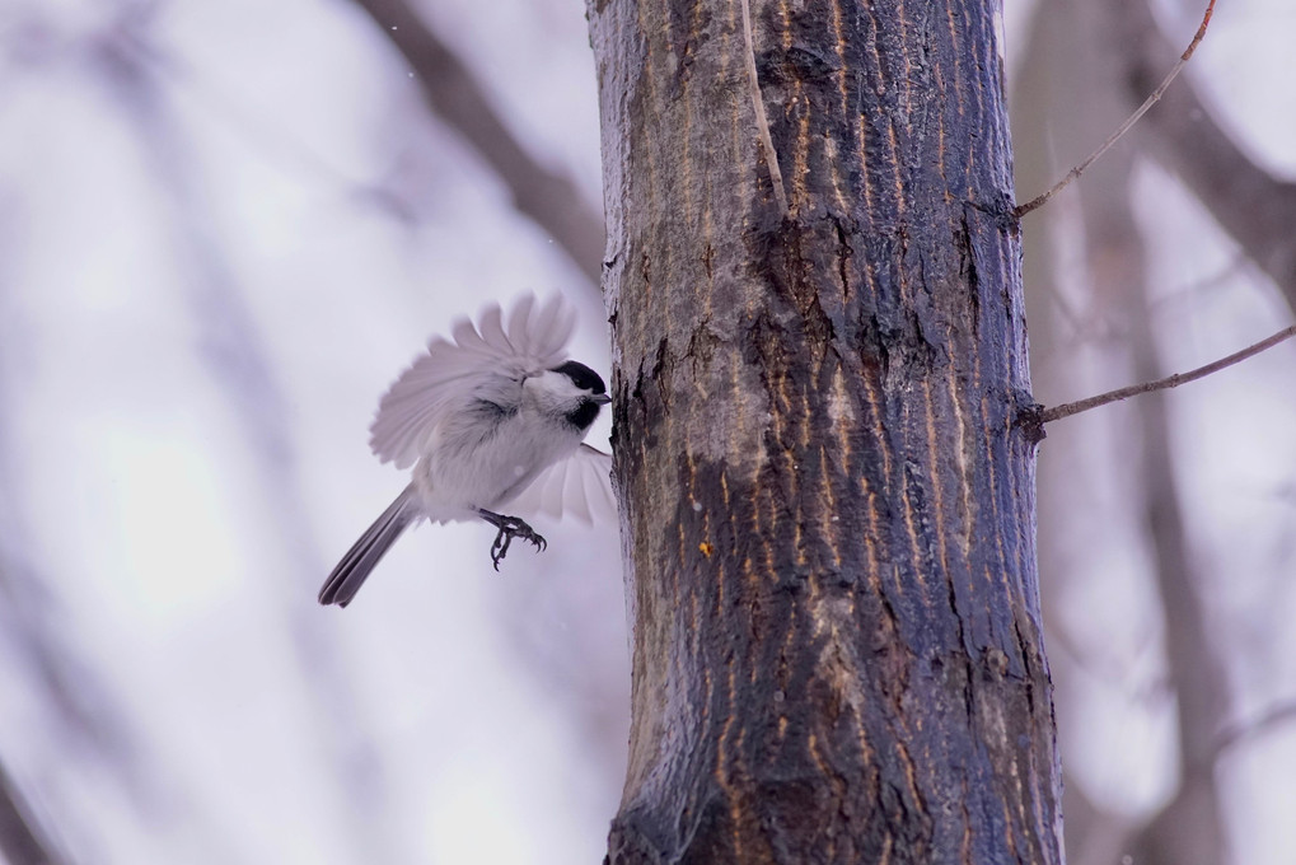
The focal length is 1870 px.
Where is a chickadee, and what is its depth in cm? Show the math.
Position in the image: (487, 435)
Endpoints: (324, 603), (572, 311)
Size in the image = sqrt((572 - 324)^2 + (603 - 311)^2) = 383 px
True size ≈ 11.5 cm
Depth = focal length * true size / size in the image = 1870 * 11.5 / 383 = 56.1 cm
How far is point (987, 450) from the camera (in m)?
0.35
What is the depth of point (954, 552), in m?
0.34
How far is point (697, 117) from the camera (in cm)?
36.7
